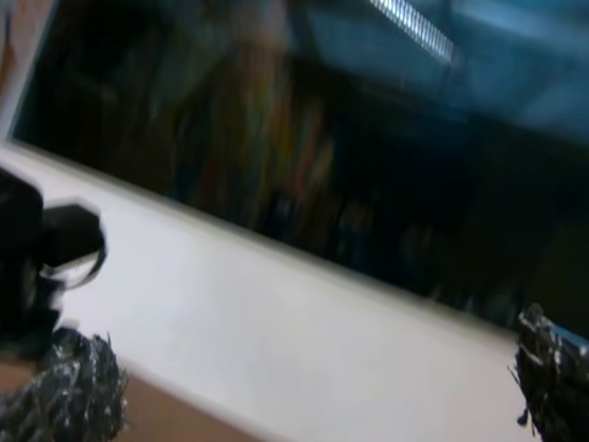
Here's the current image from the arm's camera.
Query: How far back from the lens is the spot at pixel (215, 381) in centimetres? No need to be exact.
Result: Maybe 88 centimetres.
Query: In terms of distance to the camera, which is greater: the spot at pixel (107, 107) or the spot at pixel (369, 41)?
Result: That's the spot at pixel (107, 107).
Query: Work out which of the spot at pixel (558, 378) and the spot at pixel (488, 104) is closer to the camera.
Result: Looks like the spot at pixel (558, 378).
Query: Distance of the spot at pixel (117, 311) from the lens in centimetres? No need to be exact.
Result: Maybe 94 centimetres.
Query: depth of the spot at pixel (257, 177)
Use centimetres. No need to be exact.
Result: It's roughly 90 centimetres from the lens.
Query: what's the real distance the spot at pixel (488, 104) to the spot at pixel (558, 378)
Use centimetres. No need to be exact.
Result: approx 83 centimetres
